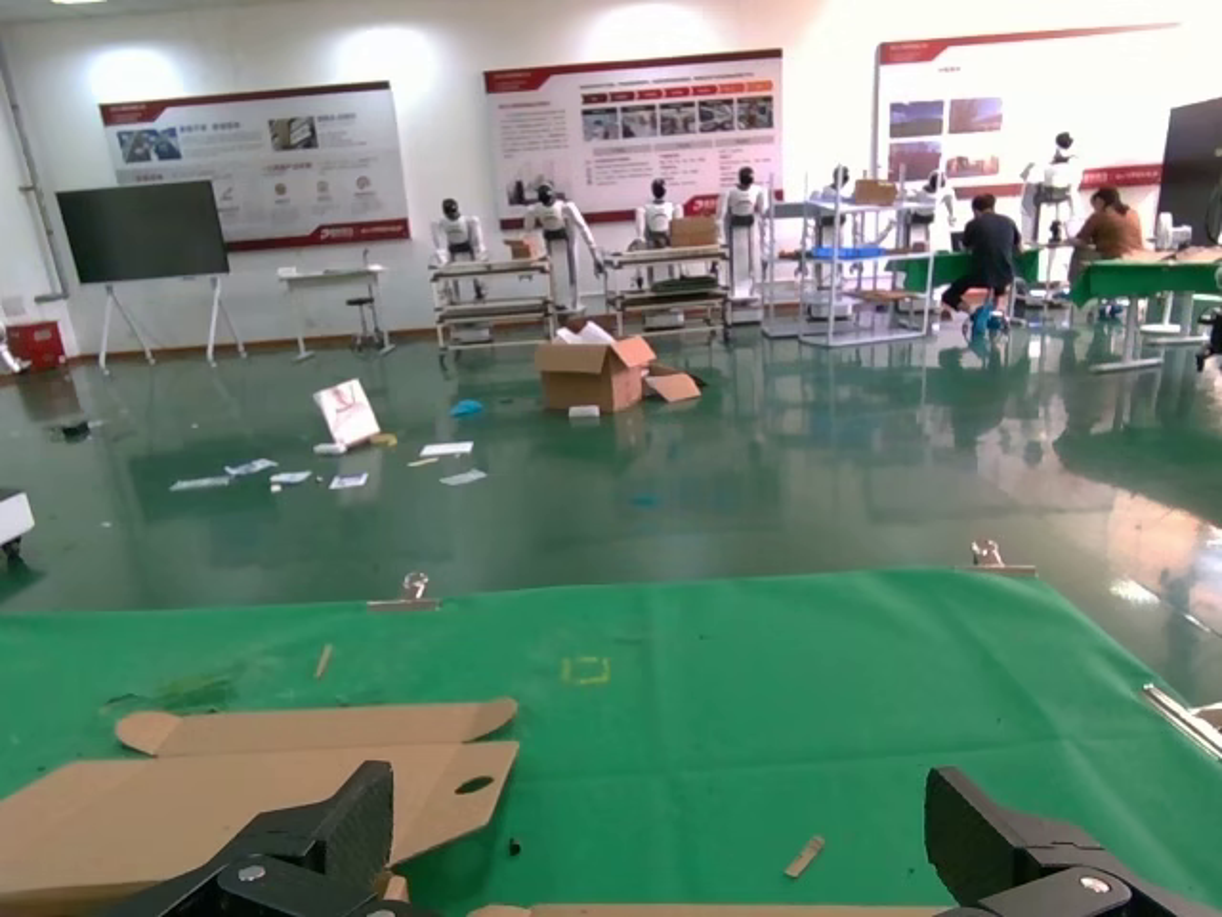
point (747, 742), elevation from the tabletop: 0.0 inches
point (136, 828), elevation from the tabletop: 1.3 inches
